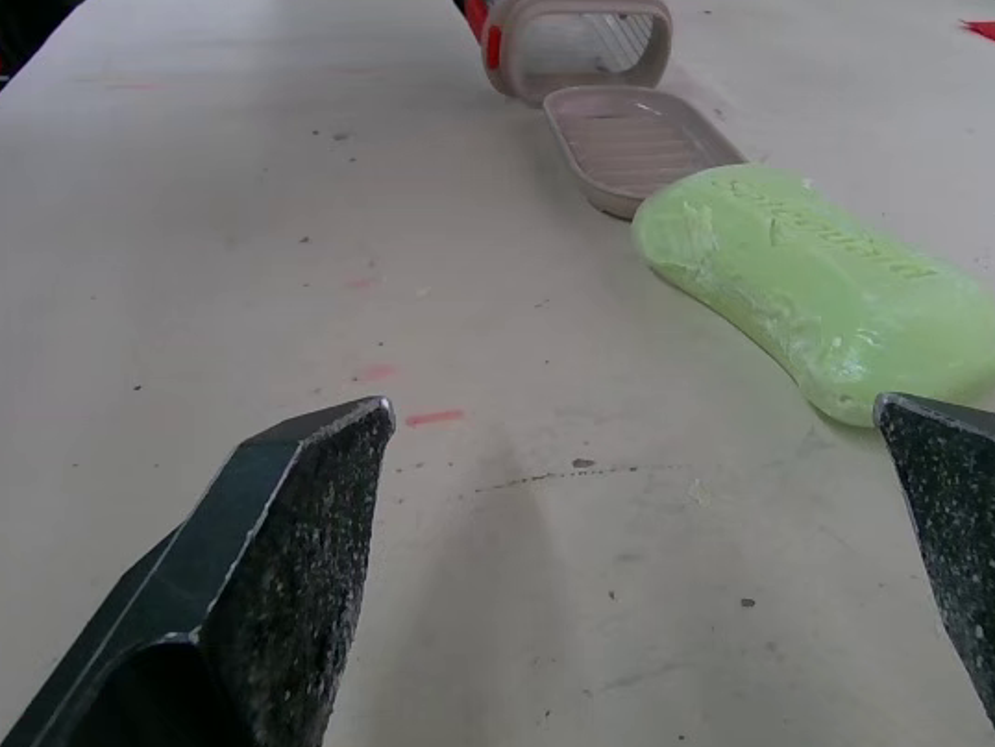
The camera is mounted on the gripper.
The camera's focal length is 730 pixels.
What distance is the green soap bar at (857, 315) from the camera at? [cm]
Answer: 14.5 cm.
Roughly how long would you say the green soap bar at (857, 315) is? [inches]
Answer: Roughly 3.5 in at its longest.
